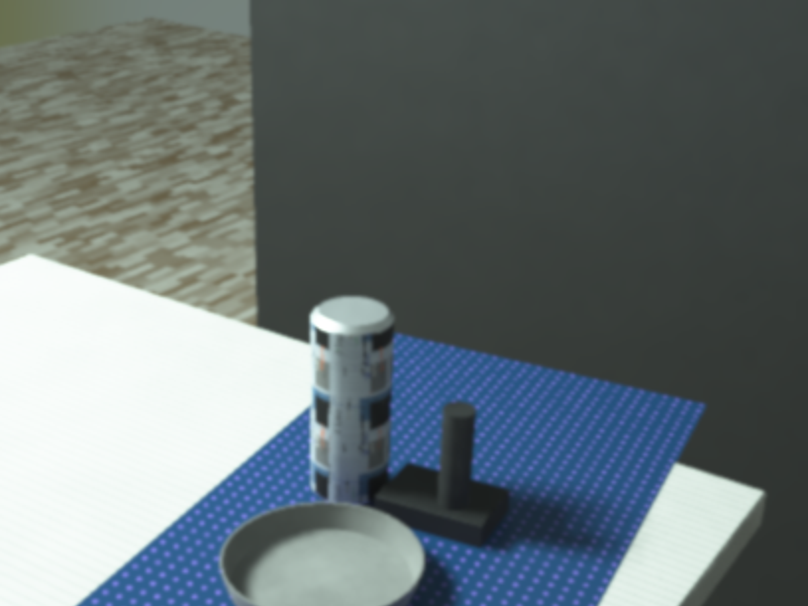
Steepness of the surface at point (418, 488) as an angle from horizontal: 0 degrees
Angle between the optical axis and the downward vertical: 67 degrees
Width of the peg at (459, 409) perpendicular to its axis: 0.021 m
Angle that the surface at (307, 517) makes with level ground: 74 degrees
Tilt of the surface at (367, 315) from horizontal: 2 degrees
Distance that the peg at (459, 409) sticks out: 0.070 m
